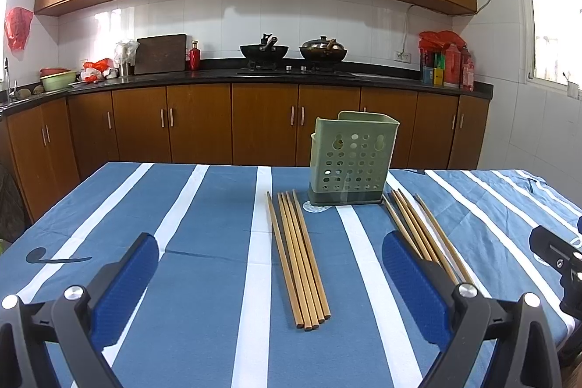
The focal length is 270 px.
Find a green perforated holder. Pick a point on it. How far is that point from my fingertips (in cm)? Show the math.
Where the fingertips would meet: at (272, 231), depth ≈ 13.1 cm
Green perforated holder: at (352, 146), depth ≈ 39.2 cm
Ahead = object depth - fingertip depth = 39.2 - 13.1 = 26.1 cm
Right of the fingertips ≈ 12.0 cm
Down from the fingertips ≈ -5.6 cm
Straight-line distance = √(ahead² + right² + down²) = √(26.1² + 12.0² + (-5.6)²) = 29.3 cm
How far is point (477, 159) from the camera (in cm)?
171.0
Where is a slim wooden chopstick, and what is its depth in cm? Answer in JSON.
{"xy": [271, 210], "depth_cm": 40.3}
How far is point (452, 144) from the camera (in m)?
1.648
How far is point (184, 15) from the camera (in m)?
1.759
